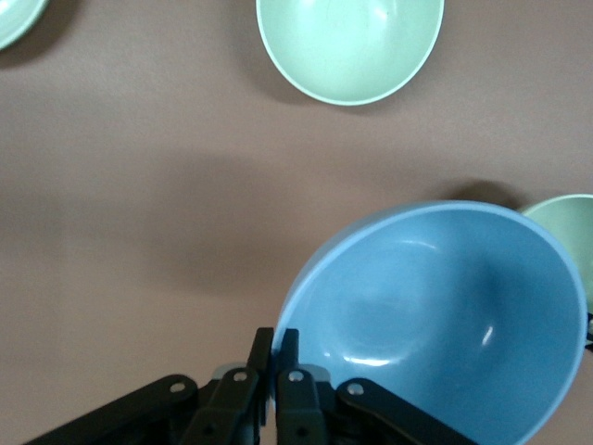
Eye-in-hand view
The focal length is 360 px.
**Give the depth of the blue bowl at pixel 436,320 relative to the camera.
(a) 414 mm
(b) 906 mm
(c) 189 mm
(d) 86 mm**
c

**what depth is the spot at pixel 433,262 at
(a) 179 mm
(b) 26 mm
(c) 50 mm
(d) 94 mm**
a

**Estimate the distance that separates the blue bowl at pixel 436,320 and the spot at pixel 136,333.
(a) 150 mm
(b) 317 mm**
b

**quick q: the spot at pixel 439,275 farther from cam than the spot at pixel 279,305?
(a) Yes
(b) No**
b

**How much is the distance from the spot at pixel 436,126 to the spot at pixel 439,275?
(a) 433 mm
(b) 204 mm
(c) 917 mm**
b

**Please report the distance between the lens and the spot at pixel 497,152.
(a) 347 mm
(b) 722 mm**
a

**Can you tell if the spot at pixel 436,126 is more than 200 mm away from the camera?
(a) No
(b) Yes**
b

